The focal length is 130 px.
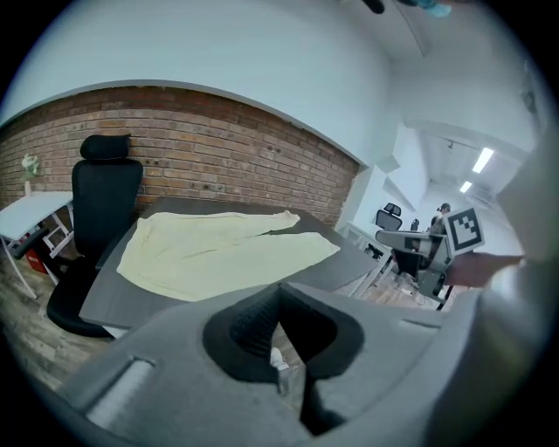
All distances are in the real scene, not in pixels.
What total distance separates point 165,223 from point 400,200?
13.145 ft

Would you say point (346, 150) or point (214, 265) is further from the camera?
point (346, 150)

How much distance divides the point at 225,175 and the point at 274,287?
0.89 metres

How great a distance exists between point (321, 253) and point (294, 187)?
0.69m

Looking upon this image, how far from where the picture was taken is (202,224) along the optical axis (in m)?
0.55

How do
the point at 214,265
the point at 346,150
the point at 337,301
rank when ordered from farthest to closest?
the point at 346,150, the point at 214,265, the point at 337,301

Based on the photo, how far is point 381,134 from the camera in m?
1.10

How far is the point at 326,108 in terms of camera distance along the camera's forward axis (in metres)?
0.78

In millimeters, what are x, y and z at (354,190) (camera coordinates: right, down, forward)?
(908, -350, 1441)

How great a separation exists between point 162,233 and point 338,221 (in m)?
1.71

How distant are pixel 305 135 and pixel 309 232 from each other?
2.555 ft

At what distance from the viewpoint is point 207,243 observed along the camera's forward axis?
427 mm

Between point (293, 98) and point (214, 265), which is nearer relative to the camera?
point (214, 265)

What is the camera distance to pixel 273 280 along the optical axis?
14.98 inches

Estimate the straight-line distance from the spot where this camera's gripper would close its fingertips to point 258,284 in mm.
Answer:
283

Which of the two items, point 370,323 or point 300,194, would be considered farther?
point 300,194

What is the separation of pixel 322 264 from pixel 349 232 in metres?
1.05

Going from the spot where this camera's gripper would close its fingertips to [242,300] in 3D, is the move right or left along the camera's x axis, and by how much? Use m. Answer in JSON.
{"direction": "left", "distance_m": 0.031}

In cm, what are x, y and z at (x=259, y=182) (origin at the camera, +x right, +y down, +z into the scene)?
(-14.3, -28.0, 96.9)

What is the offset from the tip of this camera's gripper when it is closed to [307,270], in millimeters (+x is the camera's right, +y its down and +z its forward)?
(102, 137, 361)

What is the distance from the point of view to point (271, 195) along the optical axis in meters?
1.06

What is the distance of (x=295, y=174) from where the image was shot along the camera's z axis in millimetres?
1071

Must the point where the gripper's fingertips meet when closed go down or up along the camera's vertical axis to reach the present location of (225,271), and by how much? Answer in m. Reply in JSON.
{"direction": "down", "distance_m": 0.098}

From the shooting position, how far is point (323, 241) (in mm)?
726

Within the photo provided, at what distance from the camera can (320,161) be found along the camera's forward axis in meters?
1.12

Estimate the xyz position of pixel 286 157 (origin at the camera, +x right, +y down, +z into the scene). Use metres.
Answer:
(0.064, -0.488, 0.973)

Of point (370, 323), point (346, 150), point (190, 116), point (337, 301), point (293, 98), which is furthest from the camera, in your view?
point (346, 150)
